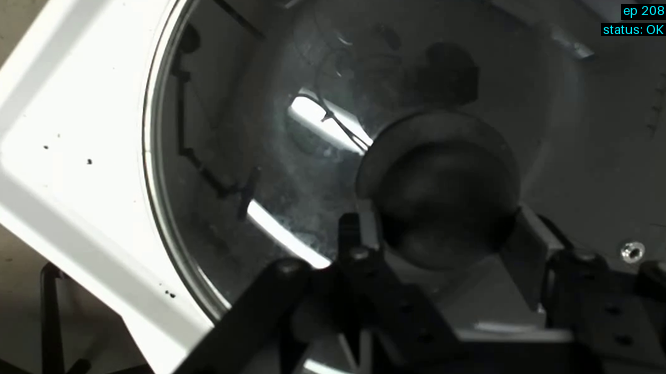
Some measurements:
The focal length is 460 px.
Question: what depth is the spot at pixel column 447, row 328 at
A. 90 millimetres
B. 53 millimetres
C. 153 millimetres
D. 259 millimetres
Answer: A. 90 millimetres

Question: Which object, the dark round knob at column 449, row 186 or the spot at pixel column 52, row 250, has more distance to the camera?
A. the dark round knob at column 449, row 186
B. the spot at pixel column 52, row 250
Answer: B. the spot at pixel column 52, row 250

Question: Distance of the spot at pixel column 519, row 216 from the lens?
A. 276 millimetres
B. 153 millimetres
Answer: B. 153 millimetres

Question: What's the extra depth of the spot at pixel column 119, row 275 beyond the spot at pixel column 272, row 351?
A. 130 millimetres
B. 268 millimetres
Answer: B. 268 millimetres

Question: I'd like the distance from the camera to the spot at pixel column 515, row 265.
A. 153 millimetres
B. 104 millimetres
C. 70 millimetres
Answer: A. 153 millimetres

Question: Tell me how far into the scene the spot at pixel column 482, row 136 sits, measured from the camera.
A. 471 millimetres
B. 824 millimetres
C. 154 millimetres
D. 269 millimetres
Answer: C. 154 millimetres

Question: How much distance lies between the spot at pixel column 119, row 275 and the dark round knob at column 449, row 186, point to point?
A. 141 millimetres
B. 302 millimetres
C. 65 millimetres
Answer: B. 302 millimetres

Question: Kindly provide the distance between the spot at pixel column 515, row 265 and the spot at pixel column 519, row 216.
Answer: 17 millimetres

